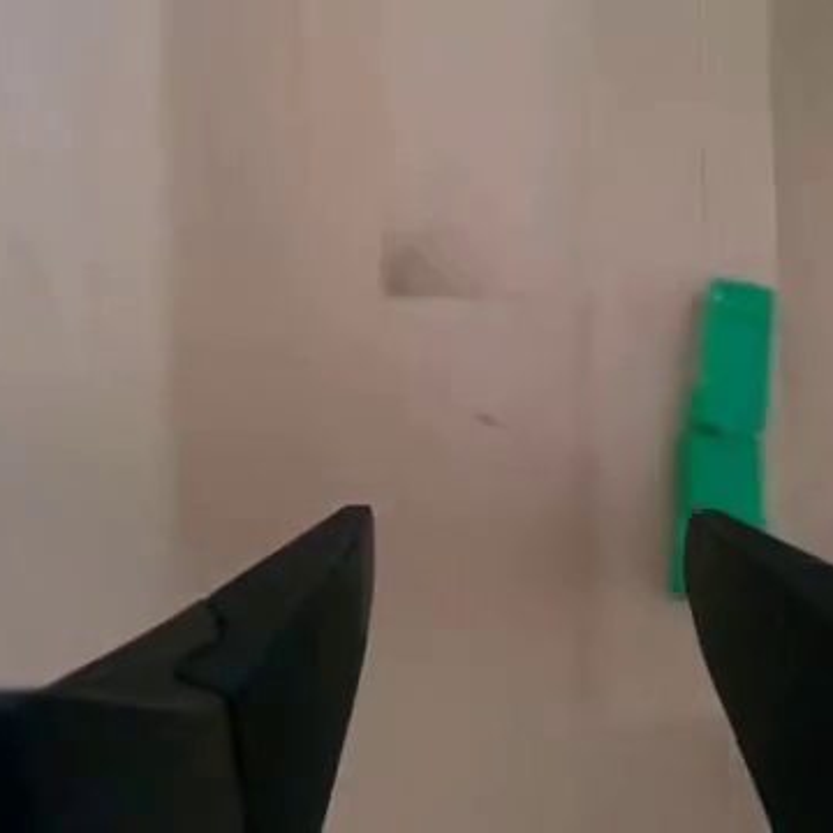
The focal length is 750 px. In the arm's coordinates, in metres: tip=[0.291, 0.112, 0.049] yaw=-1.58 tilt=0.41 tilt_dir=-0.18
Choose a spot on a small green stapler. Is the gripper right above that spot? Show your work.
Small green stapler: at (727, 436)
Where the gripper would land: (493, 510)
Error right in the picture ≈ 0.054 m
Error up in the picture ≈ 0.017 m
Picture right, in the arm's axes = (cos(yaw), sin(yaw)) = (cos(-1.58), sin(-1.58)) = (-0.009, -1.000)
Picture up, in the arm's axes = (-sin(yaw), cos(yaw)) = (1.000, -0.009)
Move = error right · picture right + error up · picture up = 0.054 · (-0.009, -1.000) + 0.017 · (1.000, -0.009) = (0.017, -0.054) m
Target = tip + move = (0.291, 0.112) + (0.017, -0.054) = (0.308, 0.058) m
Distance to move = √(0.017² + (-0.054)²) = 0.057 m
Lined up (within 0.02 m)? 0.057 ≥ 0.02, so no
